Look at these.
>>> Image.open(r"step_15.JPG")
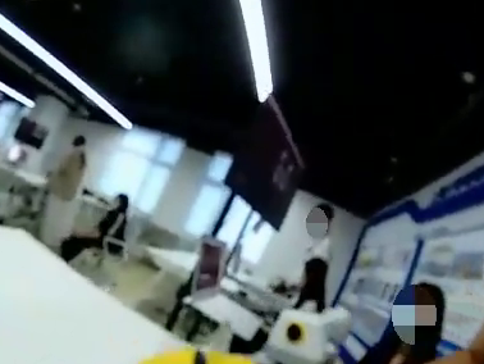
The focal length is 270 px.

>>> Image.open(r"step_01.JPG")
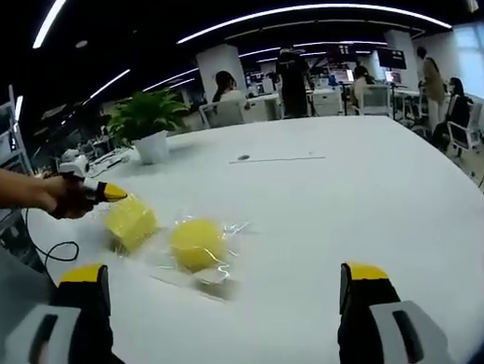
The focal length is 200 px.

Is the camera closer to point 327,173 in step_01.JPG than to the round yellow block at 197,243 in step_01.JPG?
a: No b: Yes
a
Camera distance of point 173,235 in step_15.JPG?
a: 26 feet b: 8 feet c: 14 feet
c
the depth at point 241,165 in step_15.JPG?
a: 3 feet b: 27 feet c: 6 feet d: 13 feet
a
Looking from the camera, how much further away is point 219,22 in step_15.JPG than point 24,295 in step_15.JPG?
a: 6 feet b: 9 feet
a
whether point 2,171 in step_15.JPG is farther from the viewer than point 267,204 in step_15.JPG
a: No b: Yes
b
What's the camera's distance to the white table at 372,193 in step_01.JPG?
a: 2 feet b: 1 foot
b
